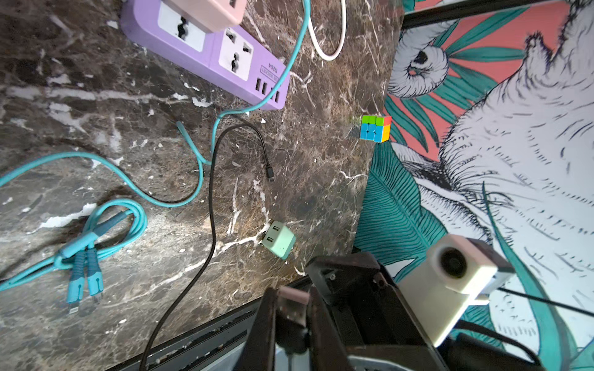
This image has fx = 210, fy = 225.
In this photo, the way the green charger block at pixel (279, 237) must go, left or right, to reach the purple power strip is left.
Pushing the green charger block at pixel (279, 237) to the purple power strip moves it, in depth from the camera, closer
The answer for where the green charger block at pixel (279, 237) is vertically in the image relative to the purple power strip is down.
